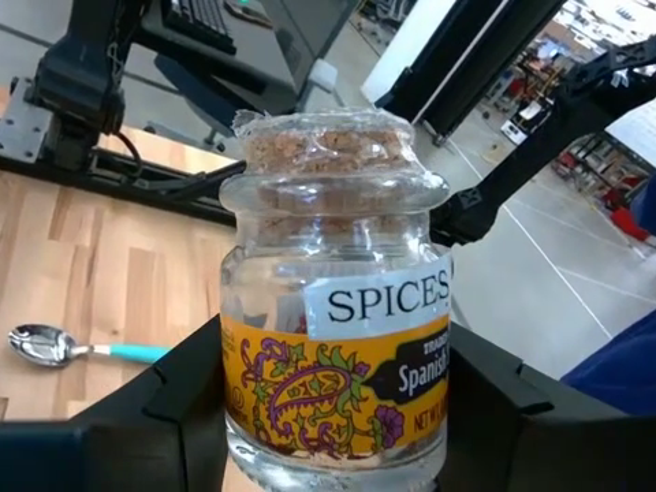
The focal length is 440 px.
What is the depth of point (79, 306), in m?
0.44
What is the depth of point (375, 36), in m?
5.37
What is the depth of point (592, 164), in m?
4.97
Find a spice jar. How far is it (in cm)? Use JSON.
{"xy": [338, 275], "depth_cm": 6.2}
